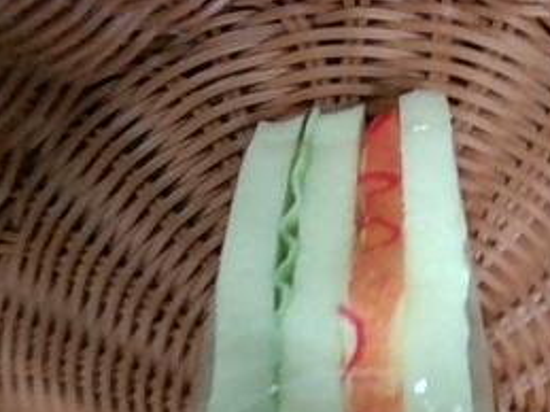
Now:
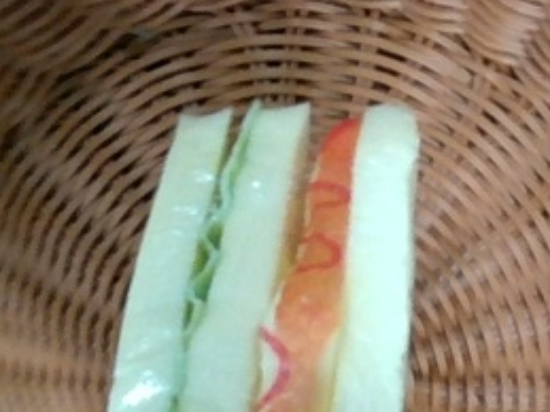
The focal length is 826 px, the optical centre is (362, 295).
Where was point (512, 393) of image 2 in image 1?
out of view
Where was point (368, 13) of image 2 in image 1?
out of view
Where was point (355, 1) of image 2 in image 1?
out of view
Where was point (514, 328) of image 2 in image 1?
out of view
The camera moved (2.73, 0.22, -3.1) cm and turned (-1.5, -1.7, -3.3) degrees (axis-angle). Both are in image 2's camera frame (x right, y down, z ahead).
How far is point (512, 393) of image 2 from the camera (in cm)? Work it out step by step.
Same point in image 1: out of view, so can't triangulate
Estimated depth ≈ 25.2 cm
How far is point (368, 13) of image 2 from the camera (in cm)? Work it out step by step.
Same point in image 1: out of view, so can't triangulate
Estimated depth ≈ 22.9 cm
